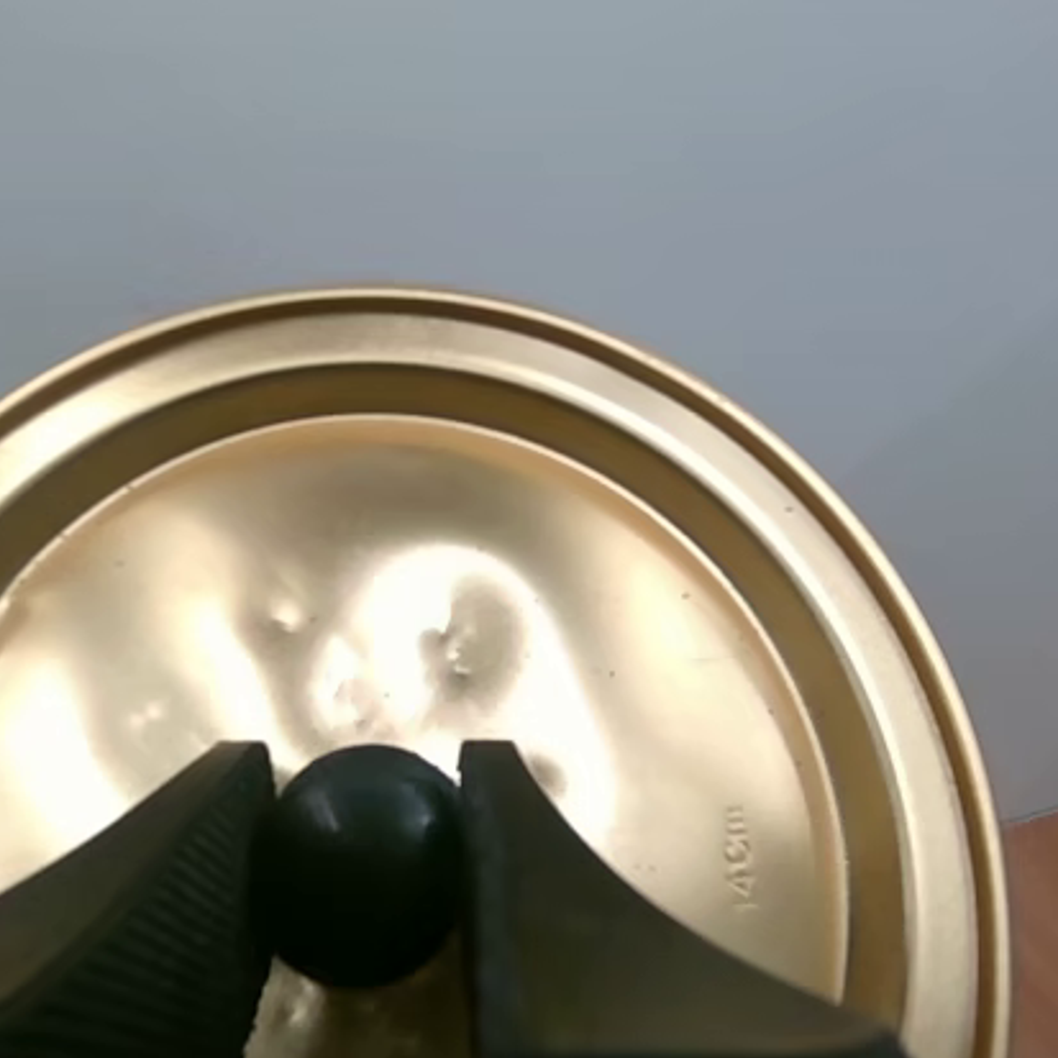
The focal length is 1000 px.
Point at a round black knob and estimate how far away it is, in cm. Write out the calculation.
Location: (367, 867)
Edge pixels: (359, 749), (359, 987)
Apparent size = 987 - 749 = 238 px
True size ≈ 2.7 cm
Depth = focal length · true size / apparent size = 1000 · 2.7 / 238 = 11.3 cm
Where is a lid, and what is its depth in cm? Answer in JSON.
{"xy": [662, 692], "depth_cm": 14.5}
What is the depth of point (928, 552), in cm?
46.8
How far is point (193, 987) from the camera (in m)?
0.095
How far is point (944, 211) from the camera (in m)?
0.379
